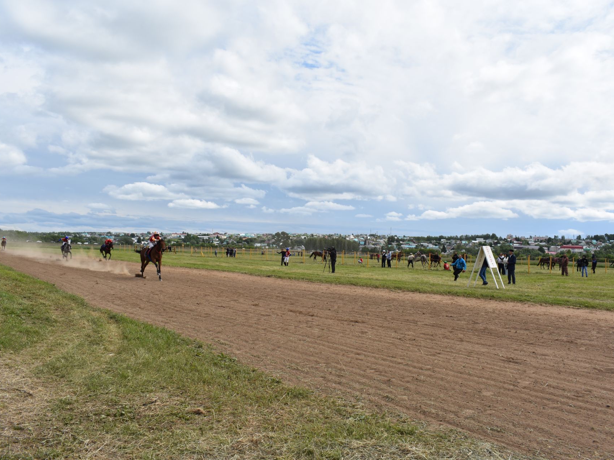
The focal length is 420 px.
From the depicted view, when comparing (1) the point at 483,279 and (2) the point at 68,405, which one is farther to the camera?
(1) the point at 483,279

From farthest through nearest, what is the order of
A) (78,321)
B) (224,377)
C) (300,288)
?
1. (300,288)
2. (78,321)
3. (224,377)

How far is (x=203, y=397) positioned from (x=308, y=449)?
1.93 meters

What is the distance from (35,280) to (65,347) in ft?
39.5

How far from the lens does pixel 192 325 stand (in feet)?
34.3

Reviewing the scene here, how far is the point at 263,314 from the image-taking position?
12.1 metres

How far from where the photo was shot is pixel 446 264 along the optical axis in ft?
117

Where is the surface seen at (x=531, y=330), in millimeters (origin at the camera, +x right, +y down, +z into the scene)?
(5765, 2598, 10682)

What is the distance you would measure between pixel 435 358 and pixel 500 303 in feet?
29.7

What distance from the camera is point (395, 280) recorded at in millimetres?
22634

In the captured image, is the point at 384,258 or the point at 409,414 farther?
the point at 384,258

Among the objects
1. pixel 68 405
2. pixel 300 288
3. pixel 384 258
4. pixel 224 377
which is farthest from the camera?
pixel 384 258

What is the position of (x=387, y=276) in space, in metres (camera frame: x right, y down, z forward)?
(5.14, 2.96, 26.49)

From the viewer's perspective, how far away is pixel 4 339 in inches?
304

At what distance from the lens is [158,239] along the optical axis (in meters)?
22.1

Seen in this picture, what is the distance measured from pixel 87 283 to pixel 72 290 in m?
2.57

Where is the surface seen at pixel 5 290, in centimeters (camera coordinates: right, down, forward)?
(-983, 198, 1351)

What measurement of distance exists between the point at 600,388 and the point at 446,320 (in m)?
5.29

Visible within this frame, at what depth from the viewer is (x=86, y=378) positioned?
6.09 m

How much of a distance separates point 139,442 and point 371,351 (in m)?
5.03

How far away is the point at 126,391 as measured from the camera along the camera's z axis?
566cm

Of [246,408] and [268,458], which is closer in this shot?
[268,458]

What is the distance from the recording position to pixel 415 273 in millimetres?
29921
